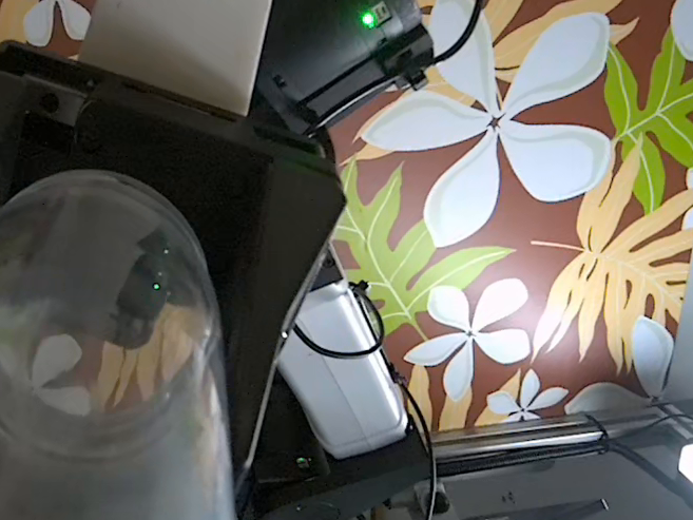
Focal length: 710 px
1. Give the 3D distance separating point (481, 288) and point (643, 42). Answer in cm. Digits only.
28.9
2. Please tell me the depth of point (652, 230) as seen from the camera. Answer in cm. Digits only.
96.7
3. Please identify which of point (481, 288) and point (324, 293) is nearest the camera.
point (324, 293)
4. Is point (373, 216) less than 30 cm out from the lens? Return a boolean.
false
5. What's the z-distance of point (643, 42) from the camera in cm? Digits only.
87.2
